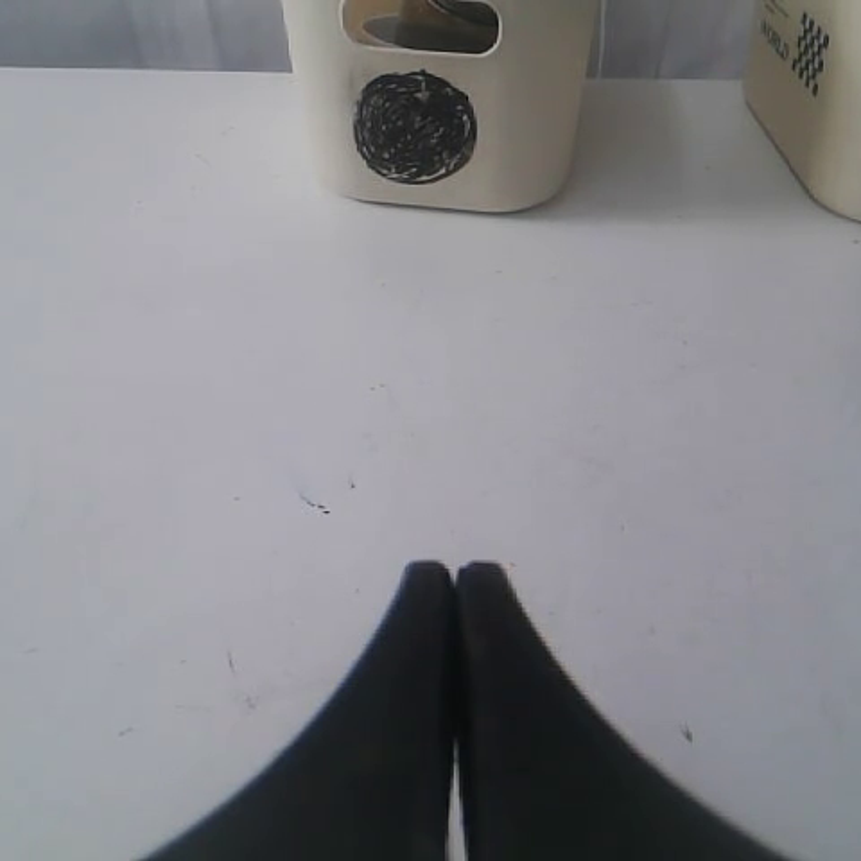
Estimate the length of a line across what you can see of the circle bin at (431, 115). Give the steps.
Actual size ≈ 14.7 cm
Opposite edges: (305, 105), (578, 105)
Size in the image = 578 − 305 = 273 px
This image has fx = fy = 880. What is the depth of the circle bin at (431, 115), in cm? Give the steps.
Distance = focal length × actual size ÷ size in the image = 880 × 14.7 ÷ 273 = 47.4 cm
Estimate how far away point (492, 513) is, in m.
0.326
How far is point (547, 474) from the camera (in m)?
0.343
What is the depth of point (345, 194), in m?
0.509
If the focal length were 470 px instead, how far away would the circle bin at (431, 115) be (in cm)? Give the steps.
Distance = focal length × actual size ÷ size in the image = 470 × 14.7 ÷ 273 = 25.3 cm
